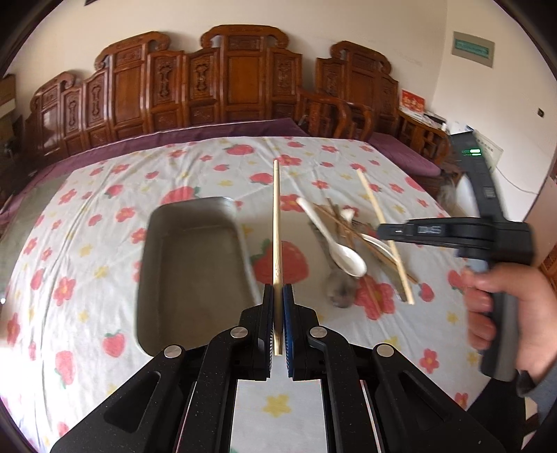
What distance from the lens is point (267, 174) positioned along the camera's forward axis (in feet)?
1.494

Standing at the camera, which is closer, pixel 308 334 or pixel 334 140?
pixel 308 334

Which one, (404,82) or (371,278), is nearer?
(371,278)

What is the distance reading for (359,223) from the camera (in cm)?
36.0

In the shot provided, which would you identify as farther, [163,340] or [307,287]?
[307,287]

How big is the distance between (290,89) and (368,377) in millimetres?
1384

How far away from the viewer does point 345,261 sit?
0.287 m

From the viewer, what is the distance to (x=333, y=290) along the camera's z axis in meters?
0.262

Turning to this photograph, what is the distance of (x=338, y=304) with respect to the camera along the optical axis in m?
0.250

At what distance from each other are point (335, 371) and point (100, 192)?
56.4 cm

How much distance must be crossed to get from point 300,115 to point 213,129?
1.686 feet

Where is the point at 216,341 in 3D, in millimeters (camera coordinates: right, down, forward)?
(-24, 41, 74)

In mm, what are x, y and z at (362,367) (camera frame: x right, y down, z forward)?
(32, 49, 65)

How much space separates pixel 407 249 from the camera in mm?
332

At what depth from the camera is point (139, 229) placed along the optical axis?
306 mm

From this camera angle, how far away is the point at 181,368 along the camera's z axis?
2.37 inches

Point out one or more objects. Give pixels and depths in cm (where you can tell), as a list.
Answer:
- pale wooden chopstick (277, 223)
- white ceramic spoon (332, 245): 30.5 cm
- grey rectangular metal tray (195, 265): 27.0 cm

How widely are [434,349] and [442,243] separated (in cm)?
18.7
